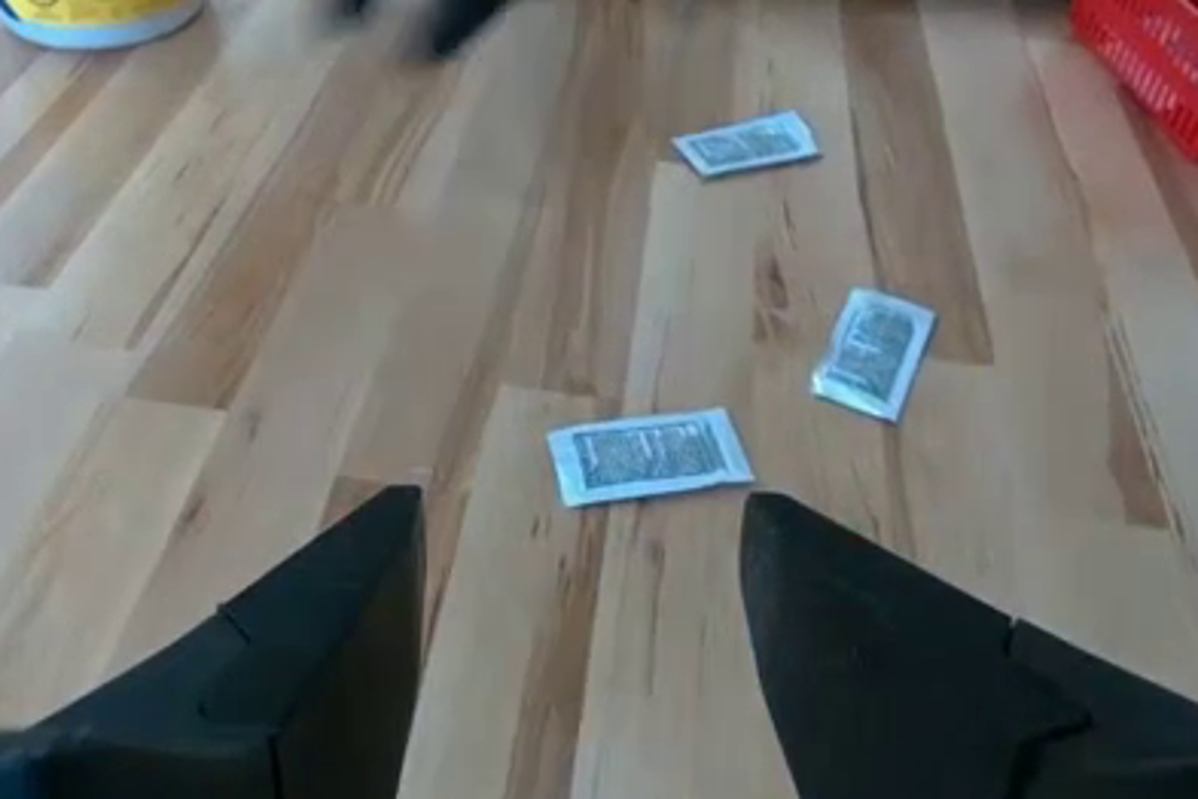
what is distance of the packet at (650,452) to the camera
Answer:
approx. 32.5 centimeters
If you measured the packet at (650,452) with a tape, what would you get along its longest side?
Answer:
approx. 6.2 centimeters
